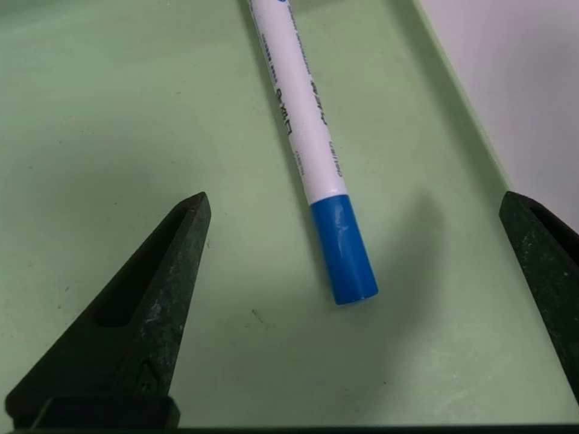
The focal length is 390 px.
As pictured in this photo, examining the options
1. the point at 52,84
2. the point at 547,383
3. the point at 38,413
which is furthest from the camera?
the point at 52,84

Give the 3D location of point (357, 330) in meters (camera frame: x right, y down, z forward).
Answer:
(0.026, 0.043, 0.144)

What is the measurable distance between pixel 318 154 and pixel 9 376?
13.4 centimetres

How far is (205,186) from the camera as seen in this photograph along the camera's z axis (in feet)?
0.506

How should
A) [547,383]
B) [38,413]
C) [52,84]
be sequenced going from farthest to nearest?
1. [52,84]
2. [547,383]
3. [38,413]

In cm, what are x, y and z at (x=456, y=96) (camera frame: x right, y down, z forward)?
(7.1, -5.1, 15.8)

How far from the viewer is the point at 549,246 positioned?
0.089m

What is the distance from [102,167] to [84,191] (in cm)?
1.1

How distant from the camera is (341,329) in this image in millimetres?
145

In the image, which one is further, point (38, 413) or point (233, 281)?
point (233, 281)

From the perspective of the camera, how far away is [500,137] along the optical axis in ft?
0.515

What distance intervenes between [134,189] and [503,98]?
15.7 centimetres

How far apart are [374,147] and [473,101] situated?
49mm

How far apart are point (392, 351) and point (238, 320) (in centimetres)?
5.8

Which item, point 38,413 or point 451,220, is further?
point 451,220

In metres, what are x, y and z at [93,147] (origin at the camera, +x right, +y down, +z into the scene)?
(-0.076, -0.027, 0.157)

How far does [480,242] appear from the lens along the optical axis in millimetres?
149

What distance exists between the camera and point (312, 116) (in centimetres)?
14.3

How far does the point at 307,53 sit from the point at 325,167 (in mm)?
57

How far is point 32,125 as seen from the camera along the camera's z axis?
0.520ft

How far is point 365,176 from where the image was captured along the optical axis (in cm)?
15.4

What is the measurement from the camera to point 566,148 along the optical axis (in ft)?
0.511
